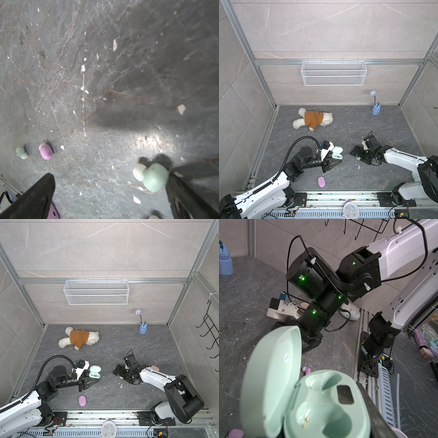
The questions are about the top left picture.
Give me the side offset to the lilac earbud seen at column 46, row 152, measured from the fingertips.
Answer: Left by 95 mm
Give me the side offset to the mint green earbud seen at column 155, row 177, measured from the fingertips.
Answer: Right by 33 mm
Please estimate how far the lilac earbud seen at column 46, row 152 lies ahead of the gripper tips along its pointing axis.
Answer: 77 mm
